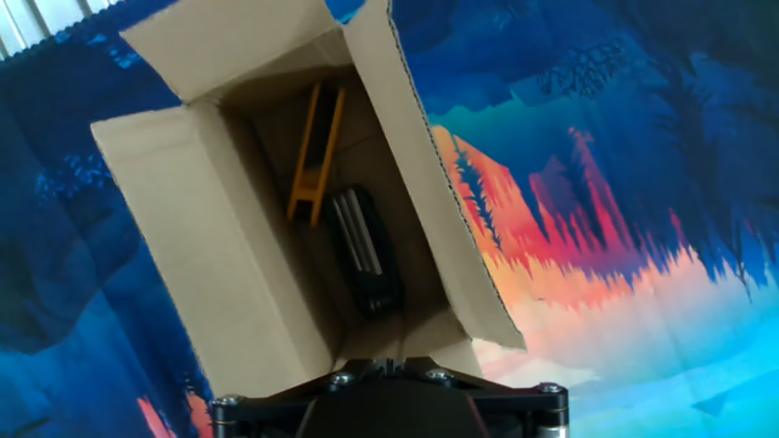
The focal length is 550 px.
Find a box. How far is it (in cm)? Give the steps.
Pixel: (201, 157)
Edge pixels: (155, 257), (434, 145)
Apparent span = √((434 - 155)² + (257 - 145)²) = 301 px
Physical span ≈ 16.5 cm
Depth = focal length · physical span / apparent span = 550 · 16.5 / 301 = 30.1 cm
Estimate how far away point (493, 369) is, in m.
0.495
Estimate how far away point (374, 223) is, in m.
0.460
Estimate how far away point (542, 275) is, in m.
0.489
